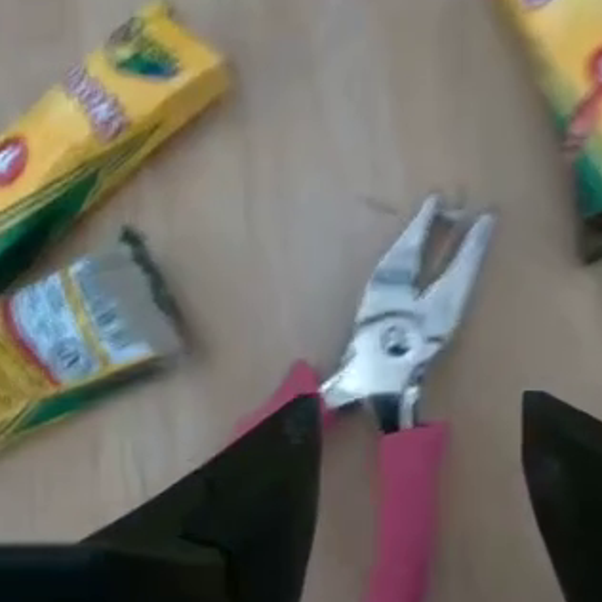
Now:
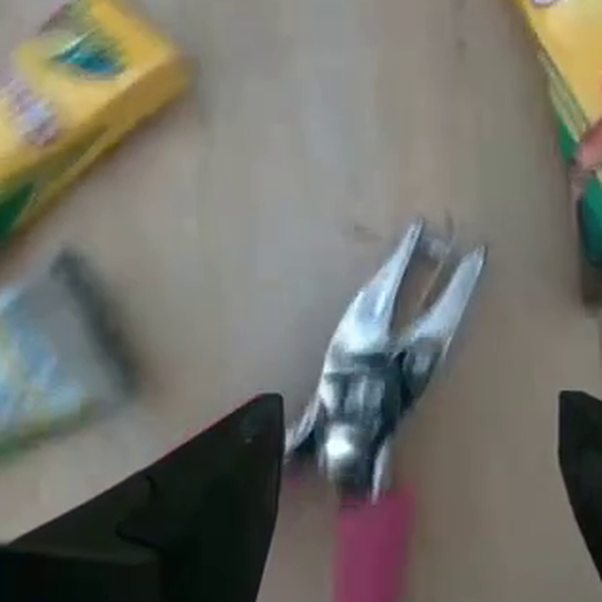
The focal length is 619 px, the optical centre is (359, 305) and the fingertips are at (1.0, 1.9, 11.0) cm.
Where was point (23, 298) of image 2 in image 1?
[93, 271]
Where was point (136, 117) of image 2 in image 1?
[187, 113]
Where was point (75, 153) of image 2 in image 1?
[135, 145]
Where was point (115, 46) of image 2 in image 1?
[170, 54]
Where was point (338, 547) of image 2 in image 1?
[377, 484]
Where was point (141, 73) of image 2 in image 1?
[193, 76]
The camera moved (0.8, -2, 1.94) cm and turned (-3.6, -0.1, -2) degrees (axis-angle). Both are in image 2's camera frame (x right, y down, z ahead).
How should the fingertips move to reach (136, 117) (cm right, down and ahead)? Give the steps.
In image 1: (187, 113)
Lens distortion: small
Corrected for the turn = (187, 113) rotated by (3.6, 0.1, 2) degrees = (192, 64)
Disparity in x = 192 - 136 = 56 px
Pixels from centre = 192 - 359 = -167 px
Depth = (focal length · move right - pixels from centre · move ahead) / disparity = (619 · 0.8 - (-167) · 1.94) / 56 = (495.2 - (-323.98)) / 56 = 819.18 / 56 = 14.6 cm
Right of the camera = (x - centre x) · depth / focal length = (136 - 359) · 14.6 / 619 = -5.3 cm
Down from the camera = (y - centre y) · depth / focal length = (117 - 305) · 14.6 / 619 = -4.4 cm
Offset = (right, down, depth) - fingertips = (-5.3, -4.4, 14.6) - (1.0, 1.9, 11.0) = (-6.3, -6.3, 3.6) cm
Between the fingers? no
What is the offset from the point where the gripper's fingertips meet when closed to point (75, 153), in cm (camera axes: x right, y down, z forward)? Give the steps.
In image 1: (135, 145)
Lens distortion: small
Corrected for the turn = (135, 145) rotated by (3.6, 0.1, 2) degrees = (139, 95)
Disparity in x = 139 - 75 = 64 px
Pixels from centre = 139 - 359 = -220 px
Depth = (focal length · move right - pixels from centre · move ahead) / disparity = (619 · 0.8 - (-220) · 1.94) / 64 = (495.2 - (-426.8)) / 64 = 922 / 64 = 14.4 cm
Right of the camera = (x - centre x) · depth / focal length = (75 - 359) · 14.4 / 619 = -6.6 cm
Down from the camera = (y - centre y) · depth / focal length = (153 - 305) · 14.4 / 619 = -3.5 cm
Offset = (right, down, depth) - fingertips = (-6.6, -3.5, 14.4) - (1.0, 1.9, 11.0) = (-7.6, -5.4, 3.4) cm
Between the fingers? no
